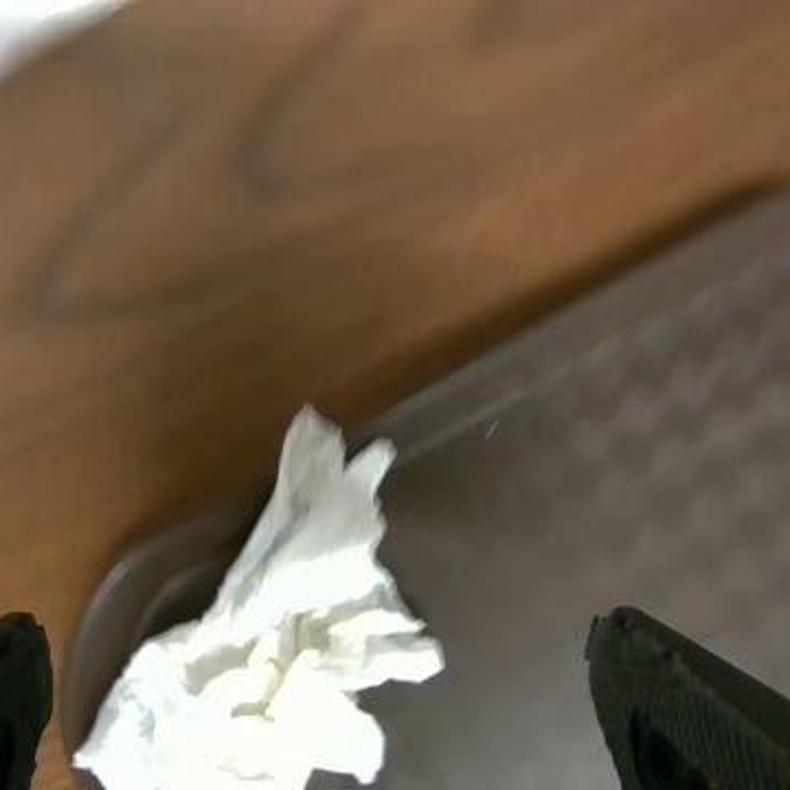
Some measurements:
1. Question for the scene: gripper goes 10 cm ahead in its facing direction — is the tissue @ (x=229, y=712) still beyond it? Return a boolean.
false
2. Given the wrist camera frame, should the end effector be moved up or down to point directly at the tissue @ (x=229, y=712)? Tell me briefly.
Direction: down.
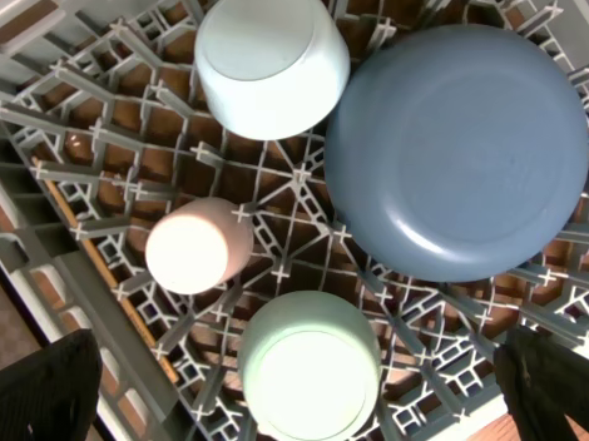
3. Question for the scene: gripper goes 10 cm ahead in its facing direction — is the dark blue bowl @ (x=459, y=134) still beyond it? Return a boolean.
true
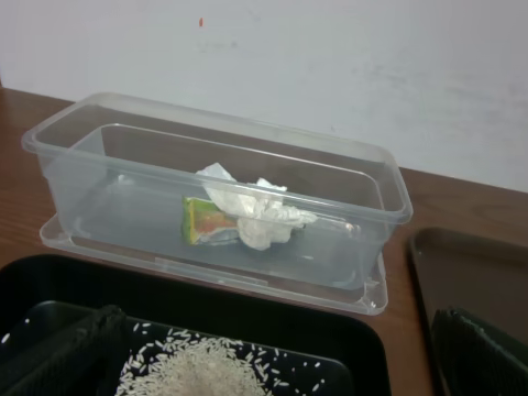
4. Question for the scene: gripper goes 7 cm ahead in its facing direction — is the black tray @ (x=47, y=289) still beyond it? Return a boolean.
true
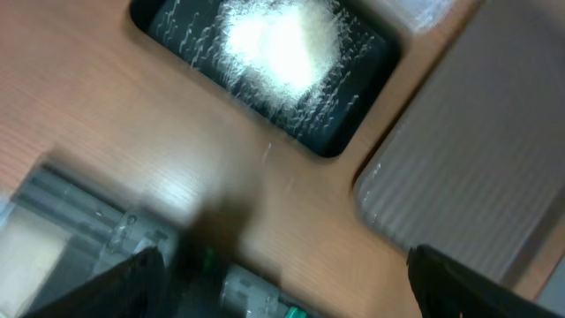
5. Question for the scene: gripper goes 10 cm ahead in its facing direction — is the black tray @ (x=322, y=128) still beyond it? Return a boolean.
true
